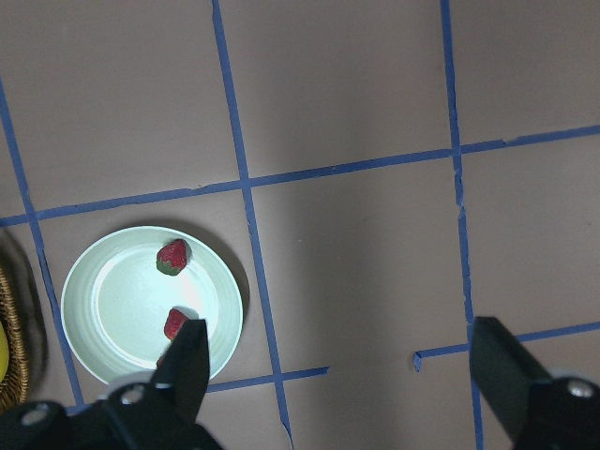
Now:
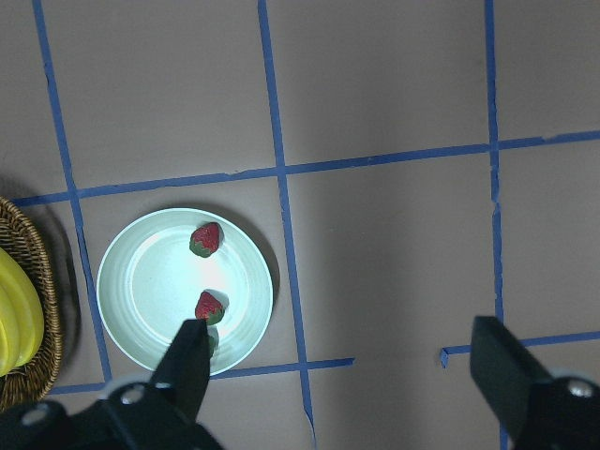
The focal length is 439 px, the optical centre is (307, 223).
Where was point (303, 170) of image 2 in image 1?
[267, 182]
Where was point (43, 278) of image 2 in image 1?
[5, 304]
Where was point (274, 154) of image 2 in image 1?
[237, 167]
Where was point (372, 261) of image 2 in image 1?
[341, 269]
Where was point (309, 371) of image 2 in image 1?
[284, 382]
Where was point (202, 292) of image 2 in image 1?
[171, 310]
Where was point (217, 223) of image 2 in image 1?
[182, 240]
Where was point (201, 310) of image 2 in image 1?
[170, 328]
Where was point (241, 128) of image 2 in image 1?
[202, 143]
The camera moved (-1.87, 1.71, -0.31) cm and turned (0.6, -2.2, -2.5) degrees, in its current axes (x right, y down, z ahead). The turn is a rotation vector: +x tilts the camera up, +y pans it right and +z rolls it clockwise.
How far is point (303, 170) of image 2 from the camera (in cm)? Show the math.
Same point in image 1: (267, 182)
Lens distortion: small
Corrected for the turn = (267, 182) rotated by (-0.6, 2.2, 2.5) degrees = (286, 185)
Parallax in x = 286 - 303 = -17 px
Pixels from centre = 286 - 307 = -21 px
Depth = (focal length * move right - pixels from centre * move ahead) / parallax = (439 * (-1.87) - (-21) * (-0.31)) / (-17) = (-820.93 - 6.51) / (-17) = -827.44 / (-17) = 48.7 cm
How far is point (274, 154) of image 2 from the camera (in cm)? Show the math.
Same point in image 1: (237, 167)
Lens distortion: small
Corrected for the turn = (237, 167) rotated by (-0.6, 2.2, 2.5) degrees = (257, 169)
Parallax in x = 257 - 274 = -17 px
Pixels from centre = 257 - 307 = -50 px
Depth = (focal length * move right - pixels from centre * move ahead) / parallax = (439 * (-1.87) - (-50) * (-0.31)) / (-17) = (-820.93 - 15.5) / (-17) = -836.43 / (-17) = 49.2 cm
